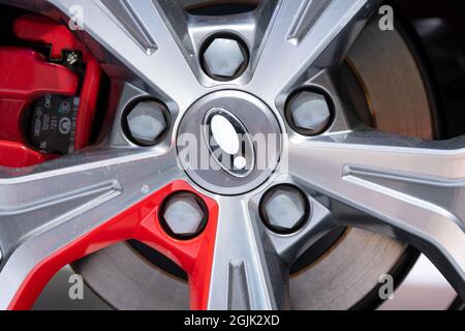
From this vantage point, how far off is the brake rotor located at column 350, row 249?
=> 63.1 cm or so.
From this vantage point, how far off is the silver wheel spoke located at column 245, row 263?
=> 55.1 cm or so.
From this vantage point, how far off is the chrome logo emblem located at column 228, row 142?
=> 54.5 cm or so.
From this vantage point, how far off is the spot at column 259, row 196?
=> 55.7 cm or so.
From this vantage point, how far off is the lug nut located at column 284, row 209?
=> 56.2 cm or so.
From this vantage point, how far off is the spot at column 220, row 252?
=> 55.2 cm or so.
